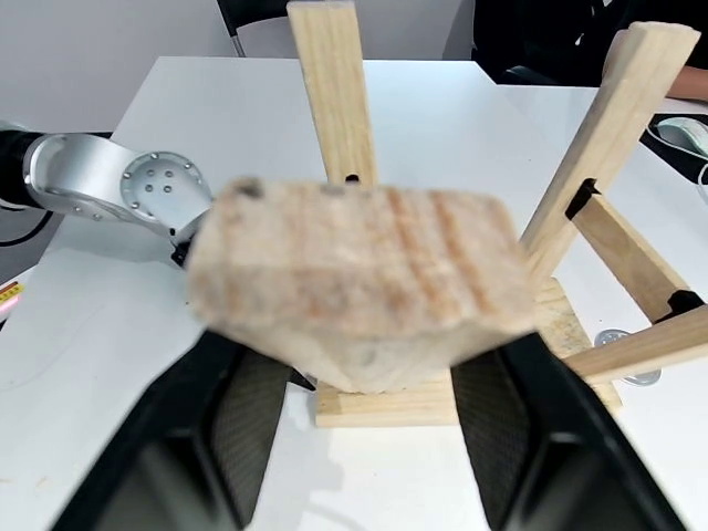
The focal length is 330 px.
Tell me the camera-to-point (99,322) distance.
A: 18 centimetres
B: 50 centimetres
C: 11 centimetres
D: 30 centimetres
D
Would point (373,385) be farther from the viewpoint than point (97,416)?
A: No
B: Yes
A
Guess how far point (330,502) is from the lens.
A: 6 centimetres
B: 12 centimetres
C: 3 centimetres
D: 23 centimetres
D
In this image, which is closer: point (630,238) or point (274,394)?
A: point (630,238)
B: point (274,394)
B
